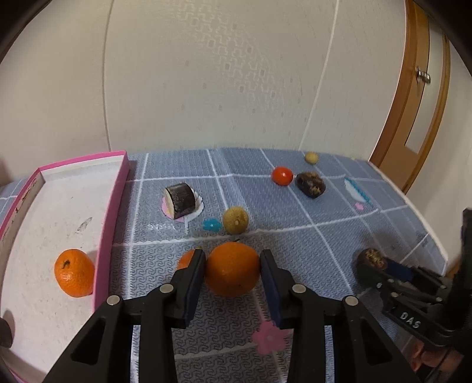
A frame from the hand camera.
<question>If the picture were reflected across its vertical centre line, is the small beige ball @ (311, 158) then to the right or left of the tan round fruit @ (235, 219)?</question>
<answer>Left.</answer>
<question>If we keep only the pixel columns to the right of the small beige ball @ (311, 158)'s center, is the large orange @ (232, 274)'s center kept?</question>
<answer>No.</answer>
